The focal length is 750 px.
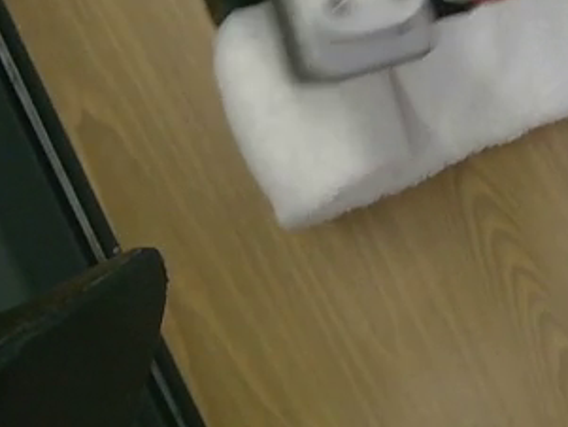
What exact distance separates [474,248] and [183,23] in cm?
19.4

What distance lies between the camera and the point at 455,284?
36.8 centimetres

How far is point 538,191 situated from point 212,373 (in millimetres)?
197

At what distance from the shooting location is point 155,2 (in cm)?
41.0

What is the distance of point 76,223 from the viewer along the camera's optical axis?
43.5cm

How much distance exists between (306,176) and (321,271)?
2.61 inches

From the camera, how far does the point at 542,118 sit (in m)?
0.342

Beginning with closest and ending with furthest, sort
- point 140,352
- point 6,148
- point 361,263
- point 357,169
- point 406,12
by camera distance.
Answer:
point 140,352 < point 406,12 < point 357,169 < point 361,263 < point 6,148

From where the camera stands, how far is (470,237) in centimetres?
36.4

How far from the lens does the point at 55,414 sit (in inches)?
4.35

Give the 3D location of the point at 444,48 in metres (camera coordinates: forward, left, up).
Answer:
(0.348, -0.077, 0.079)

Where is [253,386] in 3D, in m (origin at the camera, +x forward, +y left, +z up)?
(0.407, 0.015, -0.091)

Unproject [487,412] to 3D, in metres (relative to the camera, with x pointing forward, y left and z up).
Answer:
(0.368, -0.102, -0.099)

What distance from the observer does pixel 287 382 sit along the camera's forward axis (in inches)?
15.78

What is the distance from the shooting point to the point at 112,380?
13.0 cm

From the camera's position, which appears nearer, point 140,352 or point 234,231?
point 140,352

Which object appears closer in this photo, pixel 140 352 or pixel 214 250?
pixel 140 352

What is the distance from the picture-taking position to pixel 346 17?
0.661 feet

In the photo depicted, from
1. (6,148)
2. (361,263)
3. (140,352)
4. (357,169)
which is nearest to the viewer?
(140,352)

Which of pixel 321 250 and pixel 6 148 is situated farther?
pixel 6 148

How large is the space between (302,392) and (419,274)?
0.088 metres

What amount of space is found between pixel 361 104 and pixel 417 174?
0.148ft

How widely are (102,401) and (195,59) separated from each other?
0.301 m
